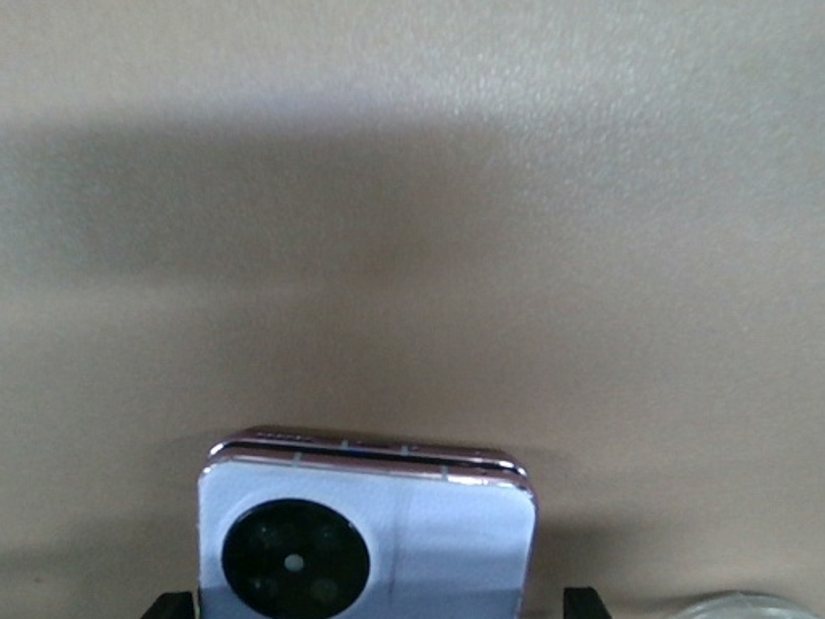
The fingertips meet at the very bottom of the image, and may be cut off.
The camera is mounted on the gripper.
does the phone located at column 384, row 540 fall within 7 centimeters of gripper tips yes
